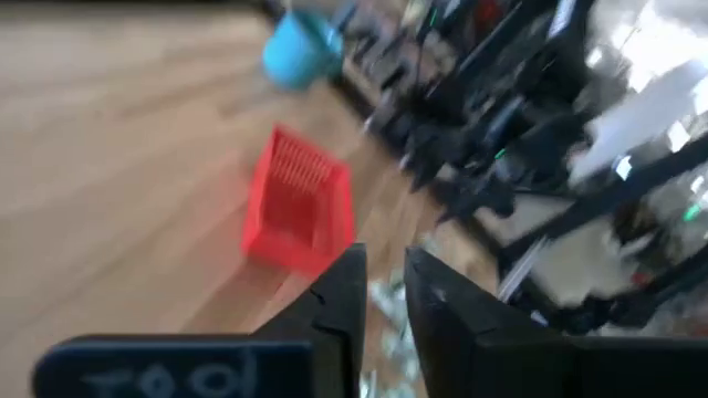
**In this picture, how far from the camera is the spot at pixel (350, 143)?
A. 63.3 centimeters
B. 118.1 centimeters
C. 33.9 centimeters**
A

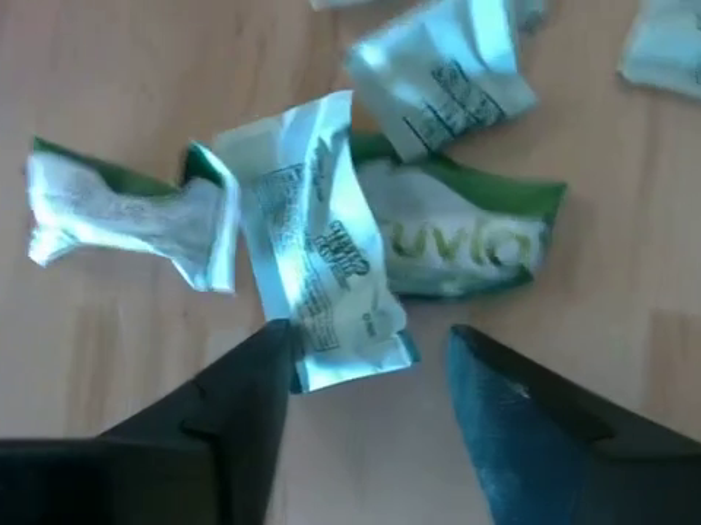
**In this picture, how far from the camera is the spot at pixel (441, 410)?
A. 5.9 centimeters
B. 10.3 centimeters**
B

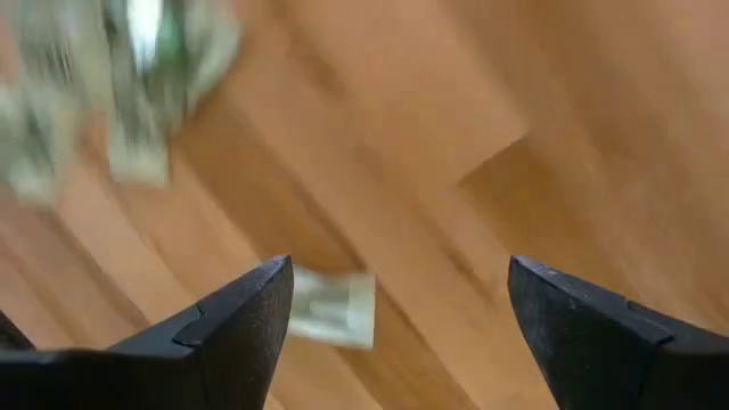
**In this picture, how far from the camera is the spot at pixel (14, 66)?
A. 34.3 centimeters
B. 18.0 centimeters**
B

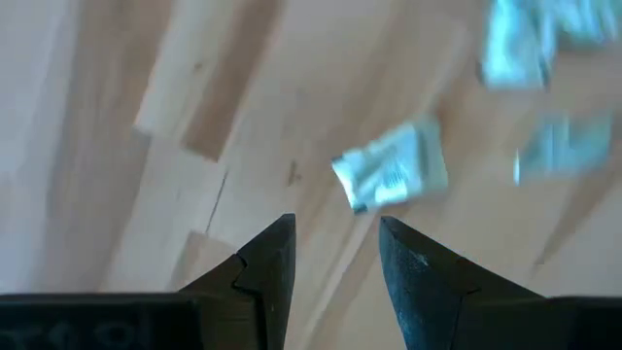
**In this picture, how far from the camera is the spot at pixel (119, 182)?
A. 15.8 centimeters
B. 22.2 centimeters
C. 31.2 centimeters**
A

